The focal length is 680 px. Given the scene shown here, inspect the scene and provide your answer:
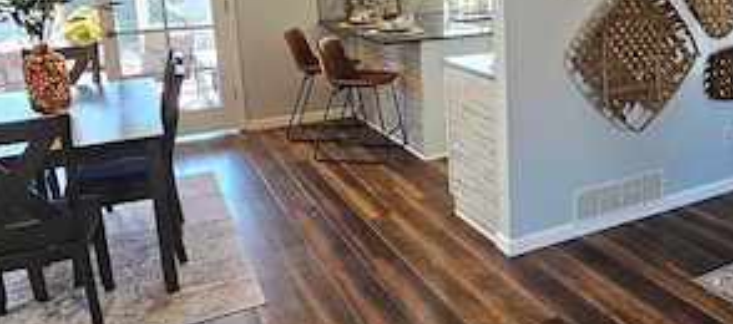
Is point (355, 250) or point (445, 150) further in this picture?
point (445, 150)

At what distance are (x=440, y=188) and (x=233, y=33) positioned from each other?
2414 millimetres

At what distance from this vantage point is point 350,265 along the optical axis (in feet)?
10.6

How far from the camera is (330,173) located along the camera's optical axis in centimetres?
457

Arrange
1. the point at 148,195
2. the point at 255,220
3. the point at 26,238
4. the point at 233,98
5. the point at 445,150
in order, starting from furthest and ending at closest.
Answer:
the point at 233,98 → the point at 445,150 → the point at 255,220 → the point at 148,195 → the point at 26,238

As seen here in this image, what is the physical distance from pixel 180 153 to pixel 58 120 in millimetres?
2910

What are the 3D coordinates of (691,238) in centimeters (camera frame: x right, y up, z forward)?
(158, -38, 312)

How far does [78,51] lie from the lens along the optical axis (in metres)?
4.55

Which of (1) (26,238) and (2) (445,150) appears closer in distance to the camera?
(1) (26,238)

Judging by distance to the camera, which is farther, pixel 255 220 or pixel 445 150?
pixel 445 150

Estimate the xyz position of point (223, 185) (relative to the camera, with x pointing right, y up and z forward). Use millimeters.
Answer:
(-842, -130, 4475)

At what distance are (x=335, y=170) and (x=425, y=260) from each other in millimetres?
1535

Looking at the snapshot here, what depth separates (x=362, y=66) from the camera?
5.52 metres

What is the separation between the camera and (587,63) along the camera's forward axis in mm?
3041

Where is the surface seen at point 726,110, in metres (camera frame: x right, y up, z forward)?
(2.01, 0.27, 3.48)

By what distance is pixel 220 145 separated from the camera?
5432 millimetres

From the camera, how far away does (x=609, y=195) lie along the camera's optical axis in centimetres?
332

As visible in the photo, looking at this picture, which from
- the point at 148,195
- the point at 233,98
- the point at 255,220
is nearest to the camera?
the point at 148,195

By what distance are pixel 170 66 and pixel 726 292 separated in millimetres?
2508

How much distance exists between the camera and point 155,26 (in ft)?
18.2

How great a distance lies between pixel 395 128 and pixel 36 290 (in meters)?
2.65

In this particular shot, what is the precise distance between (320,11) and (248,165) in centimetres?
164

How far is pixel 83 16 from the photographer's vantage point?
136 inches
